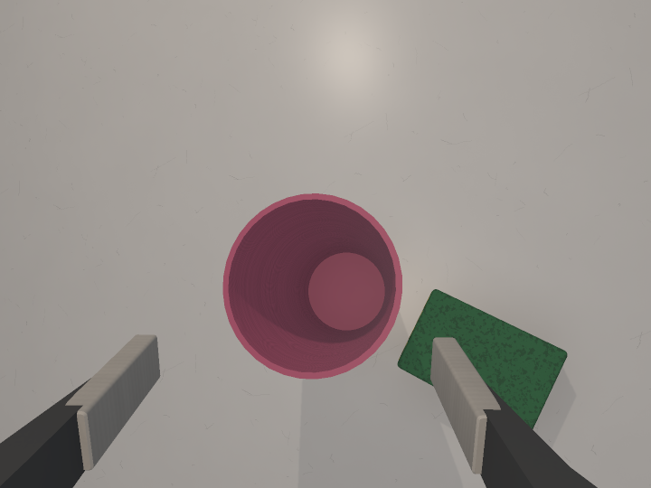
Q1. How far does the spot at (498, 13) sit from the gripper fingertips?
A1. ~12.2 in

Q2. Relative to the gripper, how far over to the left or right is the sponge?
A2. 4.4 in right

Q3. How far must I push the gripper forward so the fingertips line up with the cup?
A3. ~6.7 in

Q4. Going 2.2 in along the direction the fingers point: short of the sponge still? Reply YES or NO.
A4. YES

